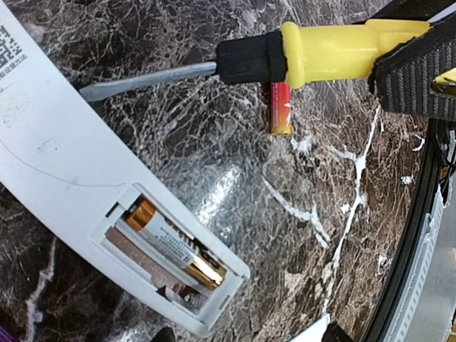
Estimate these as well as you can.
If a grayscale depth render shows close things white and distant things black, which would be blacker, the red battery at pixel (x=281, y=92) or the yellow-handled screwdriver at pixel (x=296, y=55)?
the red battery
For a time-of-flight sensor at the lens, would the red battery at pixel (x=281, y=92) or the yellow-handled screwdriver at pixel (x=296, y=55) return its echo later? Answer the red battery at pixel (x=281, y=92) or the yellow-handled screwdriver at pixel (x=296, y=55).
the red battery
